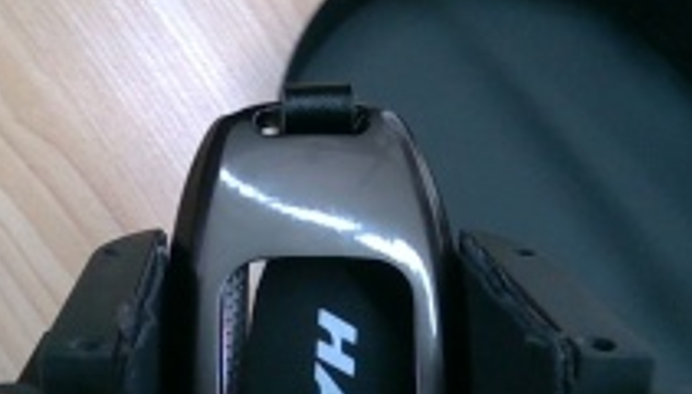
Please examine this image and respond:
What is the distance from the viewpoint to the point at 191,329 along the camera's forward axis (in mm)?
87

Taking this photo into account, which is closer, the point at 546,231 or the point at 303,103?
the point at 303,103

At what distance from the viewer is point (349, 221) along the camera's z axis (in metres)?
0.091

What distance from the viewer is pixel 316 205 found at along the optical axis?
9.2 cm

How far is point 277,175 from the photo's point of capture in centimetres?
9.5

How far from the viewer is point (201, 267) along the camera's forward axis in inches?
3.49

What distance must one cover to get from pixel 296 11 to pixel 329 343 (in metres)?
0.187

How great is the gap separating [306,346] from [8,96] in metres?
0.189

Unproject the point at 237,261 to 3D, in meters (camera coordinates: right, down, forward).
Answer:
(-0.014, 0.008, 0.088)

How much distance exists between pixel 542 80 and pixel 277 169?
180 mm

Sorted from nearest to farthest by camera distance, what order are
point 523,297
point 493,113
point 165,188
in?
point 523,297, point 165,188, point 493,113

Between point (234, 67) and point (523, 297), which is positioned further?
point (234, 67)

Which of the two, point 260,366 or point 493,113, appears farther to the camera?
point 493,113

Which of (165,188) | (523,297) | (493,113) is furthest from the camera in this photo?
(493,113)

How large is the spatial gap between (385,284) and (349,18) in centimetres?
17.6

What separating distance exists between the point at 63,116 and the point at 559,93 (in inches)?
6.58

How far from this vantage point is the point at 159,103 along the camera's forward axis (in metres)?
0.237

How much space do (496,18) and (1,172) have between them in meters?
0.177

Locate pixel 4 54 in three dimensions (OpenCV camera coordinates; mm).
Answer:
(-118, -50, 236)

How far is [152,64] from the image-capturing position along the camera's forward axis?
9.48 inches

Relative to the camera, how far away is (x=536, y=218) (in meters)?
0.240

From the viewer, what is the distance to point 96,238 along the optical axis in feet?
0.725

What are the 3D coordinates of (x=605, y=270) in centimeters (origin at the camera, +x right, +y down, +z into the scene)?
(8.1, 2.4, 23.8)
